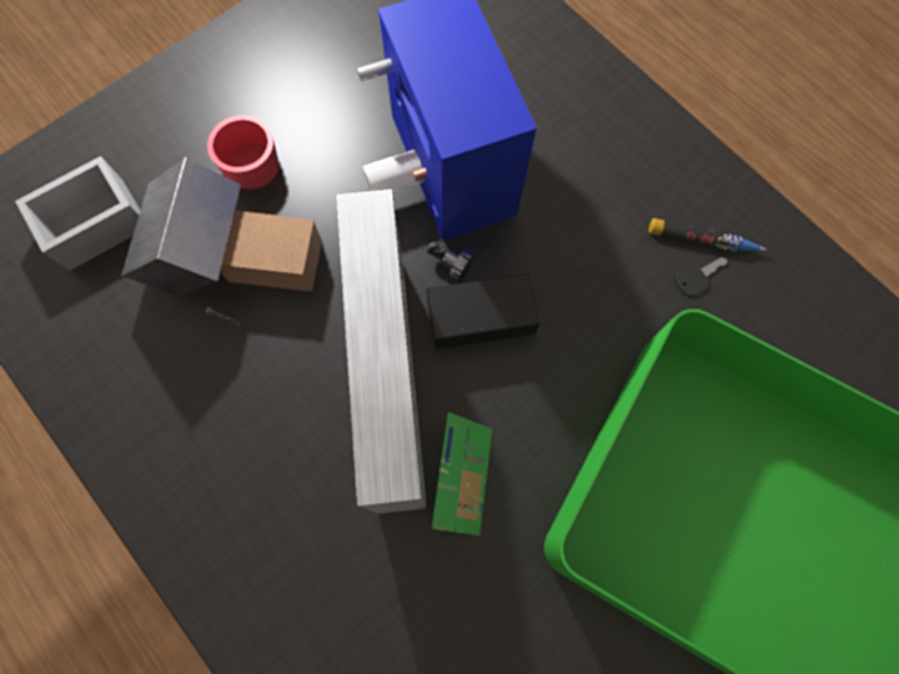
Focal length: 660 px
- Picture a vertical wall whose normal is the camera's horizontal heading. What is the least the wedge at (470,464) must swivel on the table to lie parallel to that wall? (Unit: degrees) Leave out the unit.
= 82
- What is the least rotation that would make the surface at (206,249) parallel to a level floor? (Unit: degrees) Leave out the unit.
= 46
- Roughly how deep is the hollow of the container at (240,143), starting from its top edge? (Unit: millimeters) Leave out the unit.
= 33
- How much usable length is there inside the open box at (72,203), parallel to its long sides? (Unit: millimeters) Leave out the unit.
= 67
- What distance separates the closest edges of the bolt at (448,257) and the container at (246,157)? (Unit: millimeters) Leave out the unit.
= 160
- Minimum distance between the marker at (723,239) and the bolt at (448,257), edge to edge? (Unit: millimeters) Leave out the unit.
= 158
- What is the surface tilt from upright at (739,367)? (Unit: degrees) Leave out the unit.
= 0
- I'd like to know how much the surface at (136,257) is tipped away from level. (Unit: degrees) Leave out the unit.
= 44
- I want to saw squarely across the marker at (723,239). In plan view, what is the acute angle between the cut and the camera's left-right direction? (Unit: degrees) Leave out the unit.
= 78
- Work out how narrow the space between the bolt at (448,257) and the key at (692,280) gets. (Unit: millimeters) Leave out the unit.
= 175
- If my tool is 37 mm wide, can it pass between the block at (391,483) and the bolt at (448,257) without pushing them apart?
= No
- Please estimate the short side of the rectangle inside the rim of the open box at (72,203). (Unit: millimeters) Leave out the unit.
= 45
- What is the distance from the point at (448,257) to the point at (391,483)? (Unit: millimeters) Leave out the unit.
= 226
